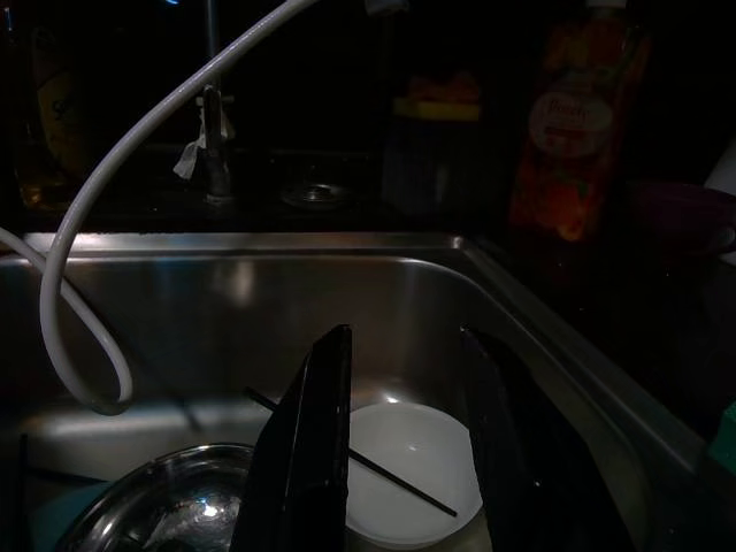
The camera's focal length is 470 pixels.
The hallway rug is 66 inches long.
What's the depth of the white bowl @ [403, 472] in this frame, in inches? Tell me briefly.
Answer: The white bowl @ [403, 472] is at a depth of 16.7 in.
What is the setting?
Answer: A dimly lit kitchen sink
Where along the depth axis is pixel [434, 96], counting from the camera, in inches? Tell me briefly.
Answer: The camera is separated from pixel [434, 96] by 18.5 in.
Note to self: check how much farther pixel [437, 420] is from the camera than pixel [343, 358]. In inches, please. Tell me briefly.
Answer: The distance from the camera to pixel [437, 420] exceeds that to pixel [343, 358] by 14.5 in.
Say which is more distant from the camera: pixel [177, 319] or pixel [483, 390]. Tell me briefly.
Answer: Comparing pixel [177, 319] with pixel [483, 390], the object at greater depth is pixel [177, 319].
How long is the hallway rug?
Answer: 66 inches
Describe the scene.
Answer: A dimly lit metal sink holds a white bowl, a shiny metal bowl and a dark, thin stick. A white hose loops over the left side, and bottles stand on the dark counter behind. Two black gripper fingers reach in from the bottom.
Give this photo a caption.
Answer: A black gripper reaches into a dark metal sink with dishes in it.
